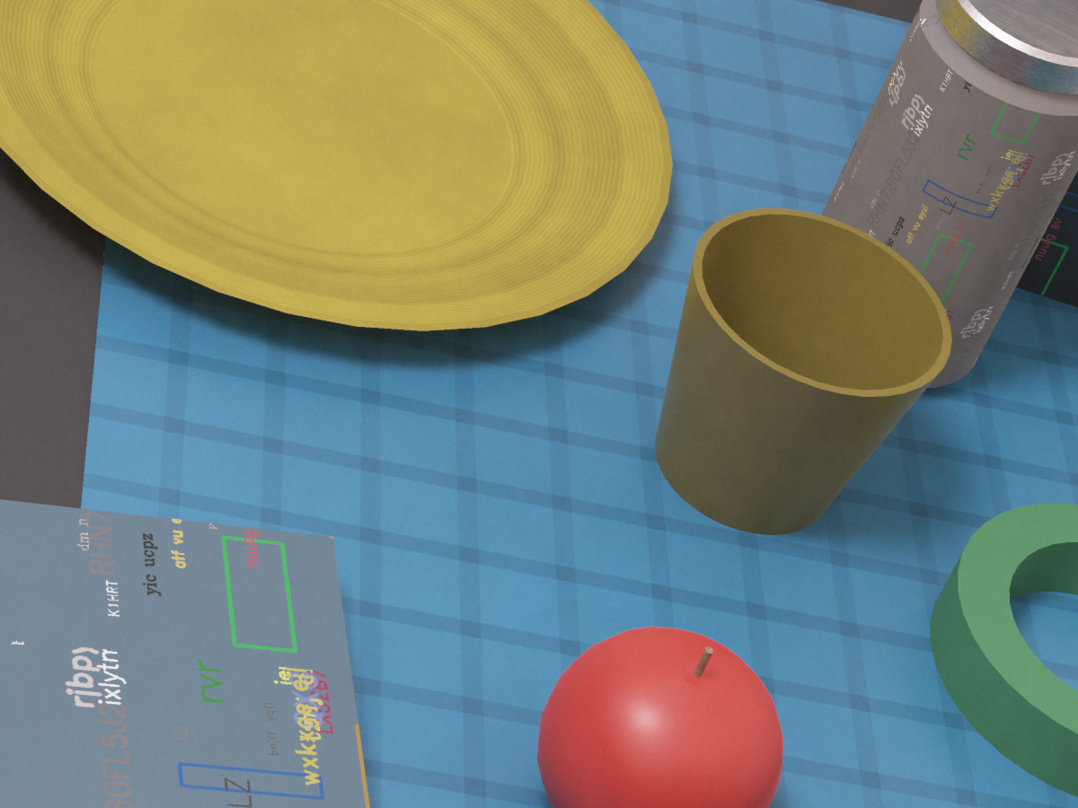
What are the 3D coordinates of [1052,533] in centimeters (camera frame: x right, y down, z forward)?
(16.8, 4.3, 112.3)

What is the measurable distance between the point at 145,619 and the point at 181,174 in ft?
0.744

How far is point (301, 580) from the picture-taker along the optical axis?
1003 millimetres

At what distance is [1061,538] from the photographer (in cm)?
112.3

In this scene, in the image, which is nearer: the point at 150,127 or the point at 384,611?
the point at 384,611

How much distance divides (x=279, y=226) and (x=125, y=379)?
98mm

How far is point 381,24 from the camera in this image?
1250mm

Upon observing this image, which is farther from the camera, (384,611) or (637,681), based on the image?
(384,611)

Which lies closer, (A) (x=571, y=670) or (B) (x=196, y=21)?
(A) (x=571, y=670)

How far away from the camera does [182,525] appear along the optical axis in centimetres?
100.5

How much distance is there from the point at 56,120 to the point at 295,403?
13.5 cm

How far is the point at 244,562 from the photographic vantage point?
100.1 cm

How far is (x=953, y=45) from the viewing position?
1.111 meters

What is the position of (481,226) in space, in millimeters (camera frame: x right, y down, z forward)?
(-20, -61, 1180)

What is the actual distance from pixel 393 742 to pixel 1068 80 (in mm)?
311

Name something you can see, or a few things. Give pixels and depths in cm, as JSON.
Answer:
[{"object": "cup", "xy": [811, 324], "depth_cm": 113.7}]

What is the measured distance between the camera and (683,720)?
0.953 metres

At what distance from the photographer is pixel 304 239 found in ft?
3.765
